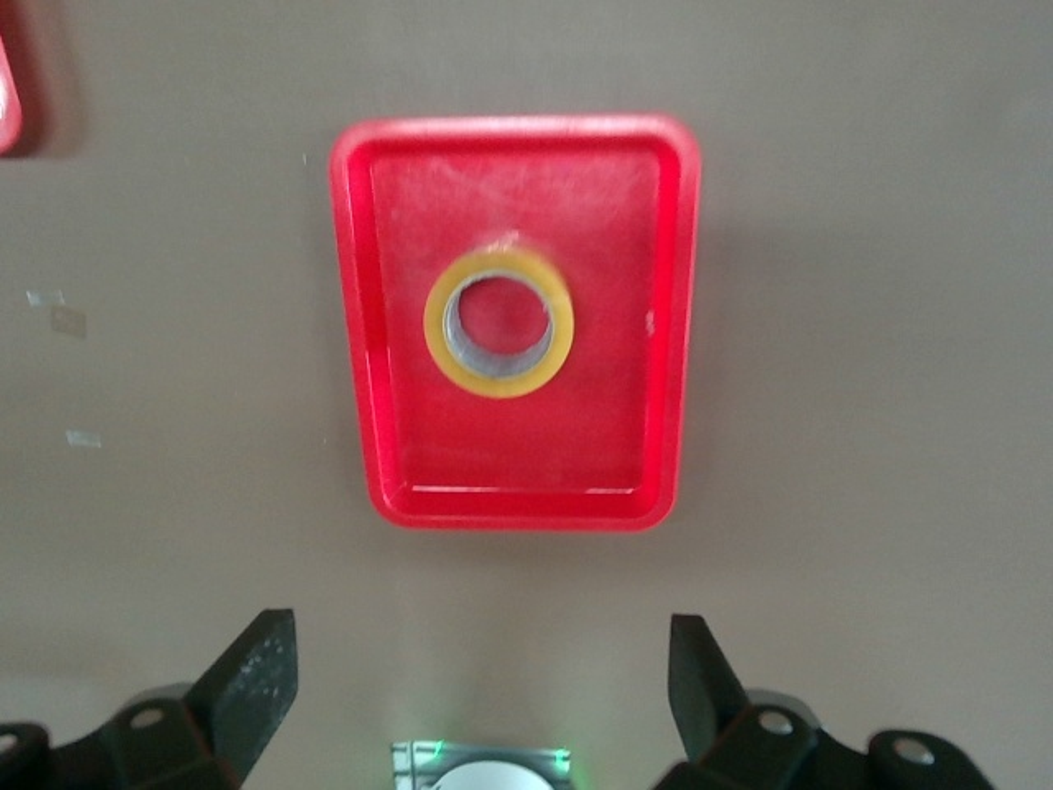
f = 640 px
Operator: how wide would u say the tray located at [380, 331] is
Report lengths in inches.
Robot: That'd be about 11 inches.
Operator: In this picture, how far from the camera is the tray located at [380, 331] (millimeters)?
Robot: The depth is 522 millimeters.
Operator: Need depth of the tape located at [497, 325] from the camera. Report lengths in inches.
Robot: Depth: 21 inches.
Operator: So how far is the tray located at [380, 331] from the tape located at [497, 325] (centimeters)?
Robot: Around 10 centimeters.
